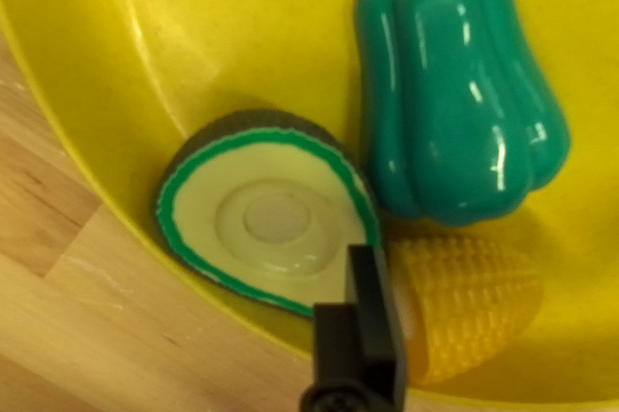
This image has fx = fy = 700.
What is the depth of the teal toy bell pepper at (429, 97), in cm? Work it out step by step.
Physical size ≈ 3.8 cm
Edge pixels: (363, 119), (536, 63)
Size in the image = √((536 - 363)² + (119 - 63)²) = 182 px
Distance = focal length · physical size / size in the image = 700 · 3.8 / 182 = 14.6 cm
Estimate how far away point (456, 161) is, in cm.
14.8
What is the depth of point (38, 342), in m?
0.22
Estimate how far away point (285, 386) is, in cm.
22.6
